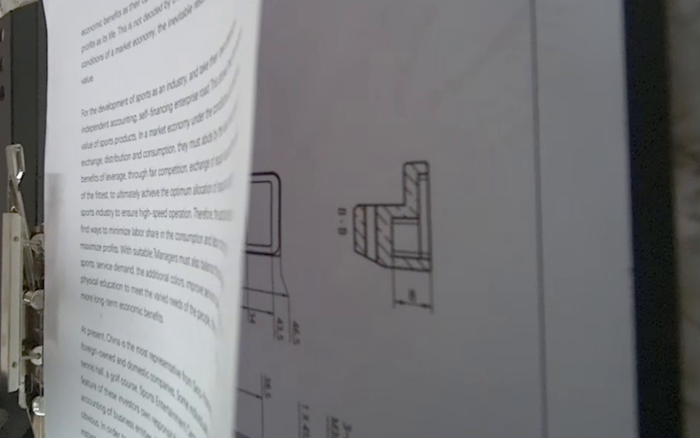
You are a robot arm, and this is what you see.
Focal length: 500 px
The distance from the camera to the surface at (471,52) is 4.0 inches.
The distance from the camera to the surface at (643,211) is 3.6 inches.
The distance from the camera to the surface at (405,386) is 4.4 inches.
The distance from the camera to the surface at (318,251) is 4.9 inches.
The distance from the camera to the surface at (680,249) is 3.5 inches.
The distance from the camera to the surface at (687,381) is 3.5 inches.
